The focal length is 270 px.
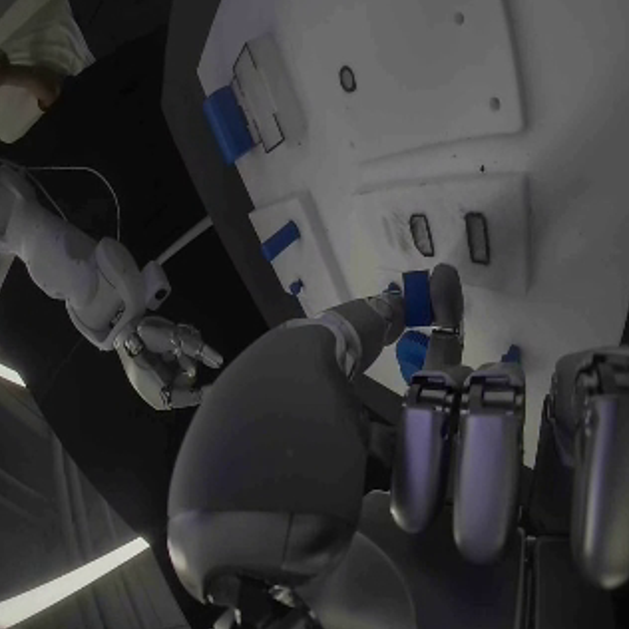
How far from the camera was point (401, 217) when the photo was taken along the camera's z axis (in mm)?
154

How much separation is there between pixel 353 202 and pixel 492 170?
0.10 metres

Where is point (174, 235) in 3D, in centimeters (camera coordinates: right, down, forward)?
(-66.0, -29.2, 119.7)

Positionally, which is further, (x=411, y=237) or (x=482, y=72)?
(x=411, y=237)

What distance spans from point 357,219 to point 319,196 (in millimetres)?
43

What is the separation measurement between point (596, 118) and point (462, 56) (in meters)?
0.05

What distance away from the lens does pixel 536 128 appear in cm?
7.2

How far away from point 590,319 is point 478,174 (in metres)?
0.08

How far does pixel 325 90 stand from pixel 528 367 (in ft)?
0.61

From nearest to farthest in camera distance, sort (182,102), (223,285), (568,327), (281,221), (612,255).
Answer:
(612,255)
(568,327)
(281,221)
(182,102)
(223,285)

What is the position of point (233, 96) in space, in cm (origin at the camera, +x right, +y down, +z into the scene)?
(-8.8, -17.0, 23.9)

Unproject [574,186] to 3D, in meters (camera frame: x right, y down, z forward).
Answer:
(0.097, -0.044, 0.069)

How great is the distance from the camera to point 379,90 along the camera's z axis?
4.66 inches

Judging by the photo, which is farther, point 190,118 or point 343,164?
point 190,118

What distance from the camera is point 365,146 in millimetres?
147

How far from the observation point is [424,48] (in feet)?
0.29

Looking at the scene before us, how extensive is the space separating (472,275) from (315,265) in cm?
17.0

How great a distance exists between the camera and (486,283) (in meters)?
0.12

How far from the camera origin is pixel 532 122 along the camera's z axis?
0.239 ft

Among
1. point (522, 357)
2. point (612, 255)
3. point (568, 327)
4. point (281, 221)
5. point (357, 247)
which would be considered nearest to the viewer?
point (612, 255)

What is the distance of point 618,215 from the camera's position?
57mm

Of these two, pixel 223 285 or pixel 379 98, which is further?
pixel 223 285

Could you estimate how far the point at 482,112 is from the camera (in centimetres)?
8.3
